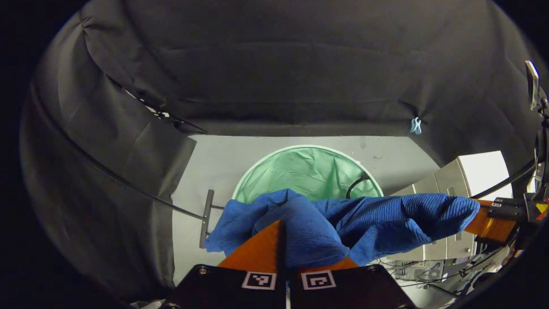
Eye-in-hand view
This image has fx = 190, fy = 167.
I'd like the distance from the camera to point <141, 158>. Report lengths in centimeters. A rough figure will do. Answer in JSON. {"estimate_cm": 66}
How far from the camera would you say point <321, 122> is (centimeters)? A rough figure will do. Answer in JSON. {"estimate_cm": 92}
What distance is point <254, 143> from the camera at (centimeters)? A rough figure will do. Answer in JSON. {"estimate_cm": 95}
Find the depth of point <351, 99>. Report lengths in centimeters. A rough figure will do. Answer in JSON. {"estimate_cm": 76}
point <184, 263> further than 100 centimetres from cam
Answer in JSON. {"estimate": false}
